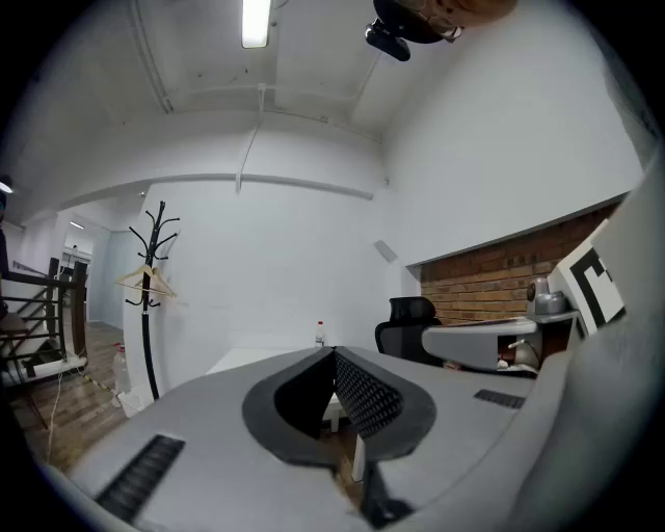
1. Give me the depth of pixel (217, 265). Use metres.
1.052 m
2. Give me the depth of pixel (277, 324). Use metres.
1.084 m
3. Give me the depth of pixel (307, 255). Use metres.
1.246 m
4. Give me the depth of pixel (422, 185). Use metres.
1.099 m
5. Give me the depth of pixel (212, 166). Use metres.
1.111 m
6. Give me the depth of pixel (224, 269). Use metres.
1.062 m
